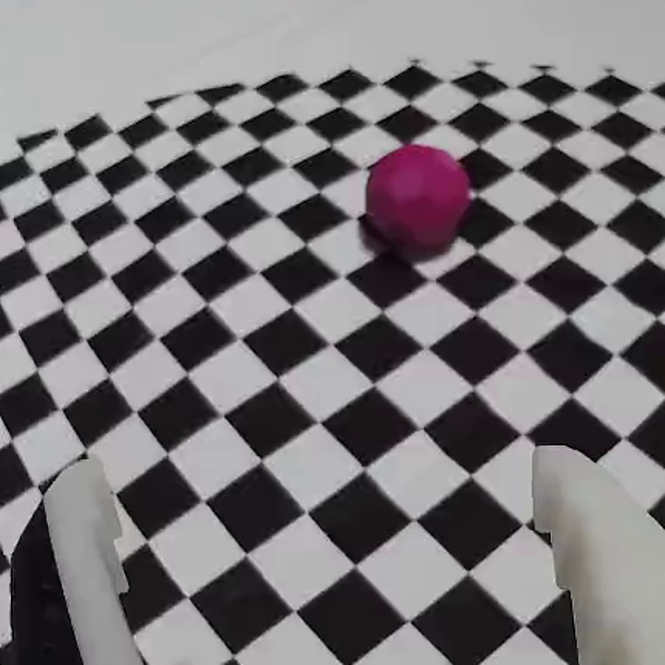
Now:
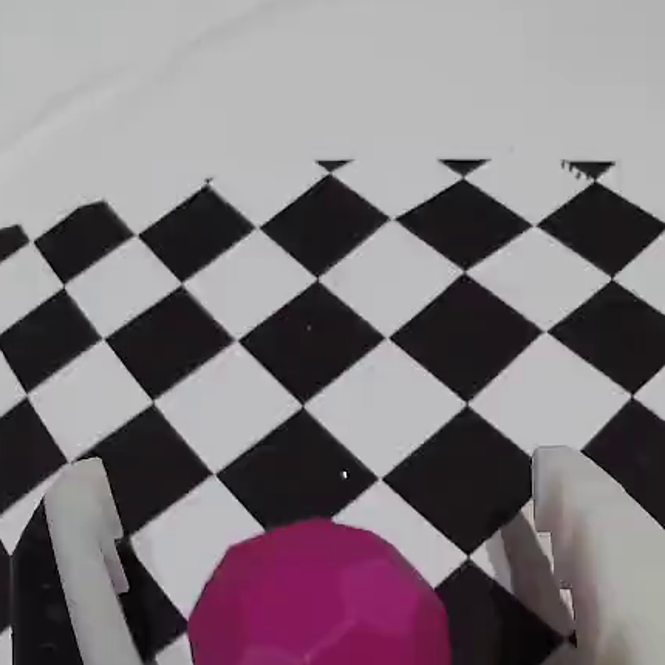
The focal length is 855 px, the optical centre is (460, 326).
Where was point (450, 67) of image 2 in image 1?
[475, 22]
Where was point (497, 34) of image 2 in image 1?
[501, 8]
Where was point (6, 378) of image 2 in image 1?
[246, 138]
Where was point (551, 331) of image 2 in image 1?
[519, 122]
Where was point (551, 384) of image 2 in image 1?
[517, 139]
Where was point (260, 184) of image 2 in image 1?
[379, 67]
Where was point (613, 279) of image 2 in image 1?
[550, 106]
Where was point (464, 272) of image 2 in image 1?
[480, 101]
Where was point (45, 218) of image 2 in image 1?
[258, 78]
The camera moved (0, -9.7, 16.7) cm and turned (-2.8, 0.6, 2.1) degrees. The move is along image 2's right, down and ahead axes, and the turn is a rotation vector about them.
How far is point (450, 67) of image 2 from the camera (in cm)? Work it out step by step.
Same point in image 1: (475, 22)
Lens distortion: too large to triangulate
Depth by eye ≈ 20.2 cm
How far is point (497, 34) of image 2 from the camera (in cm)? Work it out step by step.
Same point in image 1: (501, 8)
Lens distortion: too large to triangulate
Depth by eye ≈ 21.1 cm
